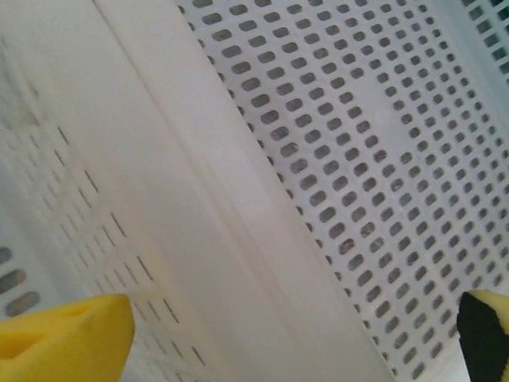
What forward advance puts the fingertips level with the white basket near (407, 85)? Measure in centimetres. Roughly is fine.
20cm
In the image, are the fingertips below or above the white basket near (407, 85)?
below
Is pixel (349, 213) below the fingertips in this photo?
no
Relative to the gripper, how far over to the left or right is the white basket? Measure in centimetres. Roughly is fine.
8cm right
